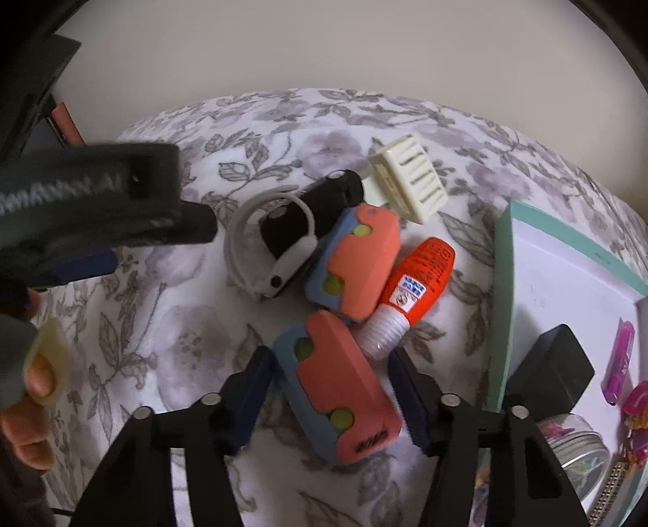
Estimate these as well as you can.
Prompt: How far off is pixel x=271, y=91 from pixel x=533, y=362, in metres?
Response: 0.470 metres

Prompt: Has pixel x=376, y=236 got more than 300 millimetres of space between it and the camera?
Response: nope

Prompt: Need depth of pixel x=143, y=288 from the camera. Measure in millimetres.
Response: The camera is 161 millimetres from pixel x=143, y=288.

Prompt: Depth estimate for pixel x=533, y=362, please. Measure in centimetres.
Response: It's roughly 9.2 centimetres from the lens.

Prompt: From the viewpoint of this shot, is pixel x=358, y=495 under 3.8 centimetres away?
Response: nope

